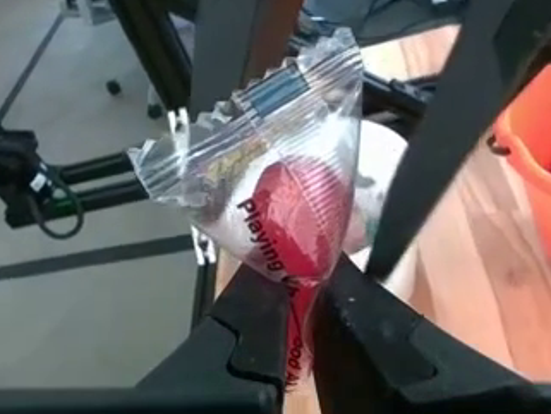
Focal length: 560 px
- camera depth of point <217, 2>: 102 mm
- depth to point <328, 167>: 100 mm
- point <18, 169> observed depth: 626 mm
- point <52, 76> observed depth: 3225 mm
